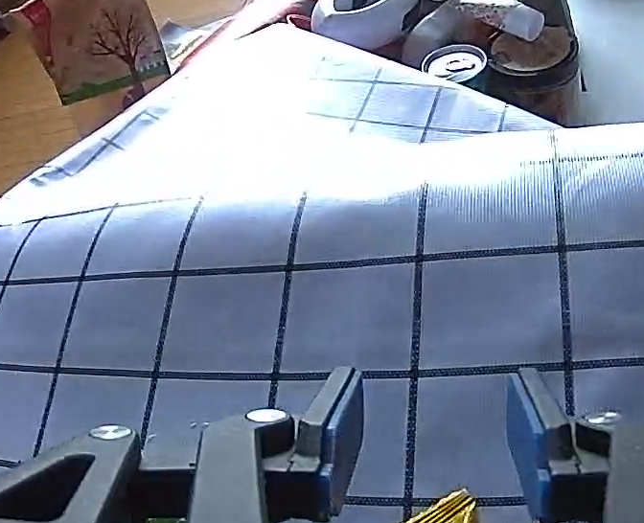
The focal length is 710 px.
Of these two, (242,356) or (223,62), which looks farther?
(223,62)

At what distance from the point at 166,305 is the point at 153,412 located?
0.037 m

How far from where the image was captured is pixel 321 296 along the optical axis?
0.215 m

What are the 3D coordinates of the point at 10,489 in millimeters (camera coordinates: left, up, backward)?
(38, -27, -77)

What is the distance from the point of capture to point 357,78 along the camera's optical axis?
16.90 inches

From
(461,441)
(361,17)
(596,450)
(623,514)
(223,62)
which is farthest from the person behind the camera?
(361,17)

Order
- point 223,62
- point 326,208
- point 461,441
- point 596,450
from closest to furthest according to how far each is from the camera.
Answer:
point 596,450
point 461,441
point 326,208
point 223,62

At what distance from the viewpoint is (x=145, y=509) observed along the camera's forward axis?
0.090m

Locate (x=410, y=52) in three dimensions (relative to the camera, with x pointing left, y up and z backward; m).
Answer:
(-0.074, 0.182, -0.603)

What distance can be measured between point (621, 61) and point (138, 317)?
0.659 m

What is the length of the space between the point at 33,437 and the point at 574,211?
0.188 m

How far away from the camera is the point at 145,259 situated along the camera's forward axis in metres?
0.248

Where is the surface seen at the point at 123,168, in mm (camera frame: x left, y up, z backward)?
(105, 47, -365)

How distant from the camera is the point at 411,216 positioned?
218 mm

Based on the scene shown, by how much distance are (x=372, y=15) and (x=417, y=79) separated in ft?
0.697

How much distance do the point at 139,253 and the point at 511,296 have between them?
0.429 feet

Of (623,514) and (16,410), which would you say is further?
(16,410)

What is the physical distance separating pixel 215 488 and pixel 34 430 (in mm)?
172

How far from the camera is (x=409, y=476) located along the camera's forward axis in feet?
0.585

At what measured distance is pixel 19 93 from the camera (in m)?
1.749

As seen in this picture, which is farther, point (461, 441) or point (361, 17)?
point (361, 17)

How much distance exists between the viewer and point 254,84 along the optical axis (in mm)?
436

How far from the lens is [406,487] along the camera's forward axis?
0.581 feet
